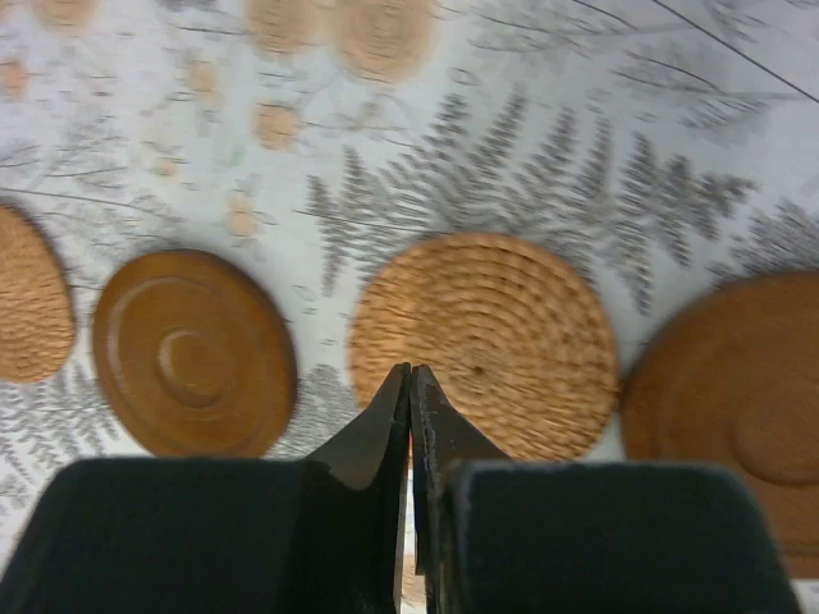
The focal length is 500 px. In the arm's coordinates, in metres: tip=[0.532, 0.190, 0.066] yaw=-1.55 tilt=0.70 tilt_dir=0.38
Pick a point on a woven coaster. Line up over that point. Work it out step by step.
Woven coaster: at (486, 343)
Spot straight below the gripper: (448, 333)
Offset right in the image ≈ 0.015 m
Offset up in the image ≈ -0.002 m
Image right, in the arm's axes = (cos(yaw), sin(yaw)) = (cos(-1.55), sin(-1.55)) = (0.021, -1.000)
Image up, in the arm's axes = (-sin(yaw), cos(yaw)) = (1.000, 0.021)
Move = offset right × image right + offset up × image up = 0.015 × (0.021, -1.000) + (-0.002) × (1.000, 0.021) = (-0.002, -0.015) m
Goal = tip + move = (0.532, 0.190) + (-0.002, -0.015) = (0.530, 0.175) m
Length of the move = √((-0.002)² + (-0.015)²) = 0.015 m
Lined up before moving (within 0.02 m)? 0.015 < 0.02, so yes
